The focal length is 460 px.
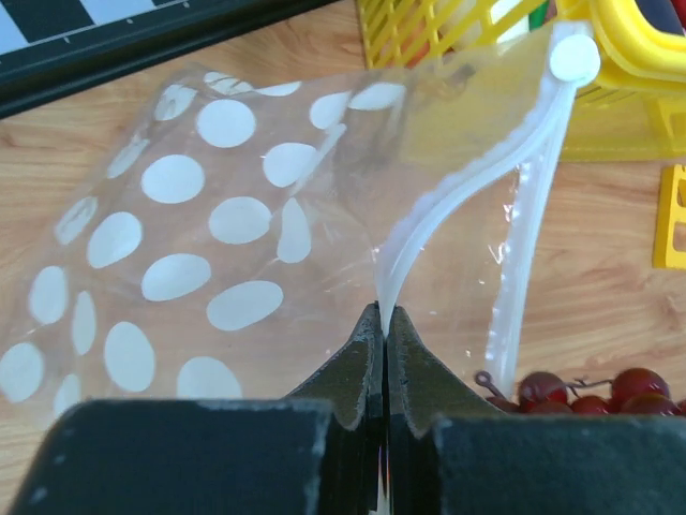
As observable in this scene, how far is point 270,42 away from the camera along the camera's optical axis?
35.5 cm

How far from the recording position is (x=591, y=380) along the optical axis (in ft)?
1.427

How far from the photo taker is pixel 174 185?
319 millimetres

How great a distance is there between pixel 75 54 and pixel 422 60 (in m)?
0.200

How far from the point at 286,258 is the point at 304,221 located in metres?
0.029

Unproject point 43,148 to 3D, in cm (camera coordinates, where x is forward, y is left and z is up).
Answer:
(29.5, 17.8, 6.5)

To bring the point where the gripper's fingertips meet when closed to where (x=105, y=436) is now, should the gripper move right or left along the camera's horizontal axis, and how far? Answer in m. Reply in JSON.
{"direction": "left", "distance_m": 0.031}

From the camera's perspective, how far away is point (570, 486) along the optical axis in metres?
0.030

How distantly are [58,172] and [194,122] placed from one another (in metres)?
0.086

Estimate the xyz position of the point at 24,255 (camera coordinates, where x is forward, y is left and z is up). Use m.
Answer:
(0.285, 0.183, 0.001)

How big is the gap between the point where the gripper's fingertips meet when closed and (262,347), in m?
0.197

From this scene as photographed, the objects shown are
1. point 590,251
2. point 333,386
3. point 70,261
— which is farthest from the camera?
point 590,251

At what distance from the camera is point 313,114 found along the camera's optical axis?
0.347m

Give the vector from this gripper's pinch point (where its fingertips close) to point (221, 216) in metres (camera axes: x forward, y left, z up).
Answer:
(0.179, 0.096, 0.047)

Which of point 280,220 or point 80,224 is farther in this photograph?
point 280,220

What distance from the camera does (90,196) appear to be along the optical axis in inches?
11.80

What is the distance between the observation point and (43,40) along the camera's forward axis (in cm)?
26.7

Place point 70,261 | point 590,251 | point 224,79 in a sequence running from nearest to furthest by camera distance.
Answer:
point 70,261 → point 224,79 → point 590,251

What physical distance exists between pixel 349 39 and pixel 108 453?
0.396 m

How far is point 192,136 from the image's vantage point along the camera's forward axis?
0.323 metres

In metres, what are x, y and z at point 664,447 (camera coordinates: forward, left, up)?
(0.031, -0.023, -0.014)

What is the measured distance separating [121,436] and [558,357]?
1.496 ft

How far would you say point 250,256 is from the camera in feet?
1.087

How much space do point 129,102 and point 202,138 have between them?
4.9cm

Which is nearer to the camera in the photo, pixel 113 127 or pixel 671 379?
pixel 113 127

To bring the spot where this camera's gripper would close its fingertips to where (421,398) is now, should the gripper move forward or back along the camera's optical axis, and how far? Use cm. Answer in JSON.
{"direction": "back", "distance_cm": 7.1}

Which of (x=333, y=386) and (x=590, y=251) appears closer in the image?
(x=333, y=386)
